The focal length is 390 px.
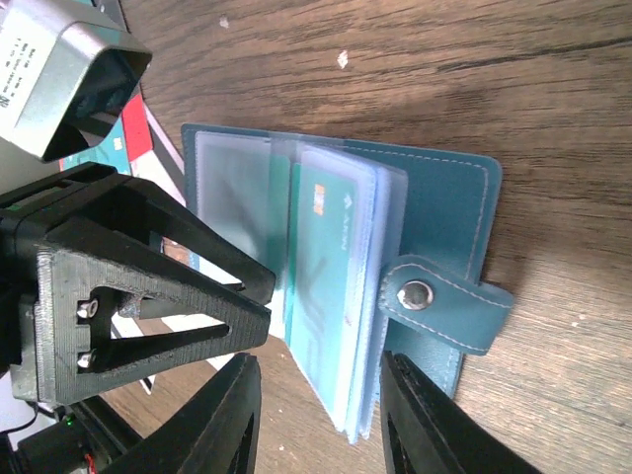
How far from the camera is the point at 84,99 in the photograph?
118 millimetres

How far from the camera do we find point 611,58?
97 mm

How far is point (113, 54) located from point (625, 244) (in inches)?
6.13

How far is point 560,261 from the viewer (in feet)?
0.370

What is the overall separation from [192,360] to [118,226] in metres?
0.068

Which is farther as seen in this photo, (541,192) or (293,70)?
(293,70)

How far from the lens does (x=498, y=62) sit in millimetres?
113

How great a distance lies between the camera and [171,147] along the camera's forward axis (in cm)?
23.6

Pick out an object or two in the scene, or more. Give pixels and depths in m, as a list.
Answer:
- table (494, 58): 0.114 m

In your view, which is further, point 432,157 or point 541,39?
point 432,157

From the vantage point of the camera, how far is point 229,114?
196mm

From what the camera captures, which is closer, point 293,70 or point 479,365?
point 479,365

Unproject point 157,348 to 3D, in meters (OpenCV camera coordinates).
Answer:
(-0.059, 0.042, 0.144)

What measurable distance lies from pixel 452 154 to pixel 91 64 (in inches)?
4.39

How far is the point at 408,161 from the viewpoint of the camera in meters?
0.134

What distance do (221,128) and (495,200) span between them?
134 millimetres

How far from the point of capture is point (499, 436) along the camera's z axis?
0.444 ft

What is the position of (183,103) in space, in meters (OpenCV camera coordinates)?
(-0.075, -0.077, 0.220)
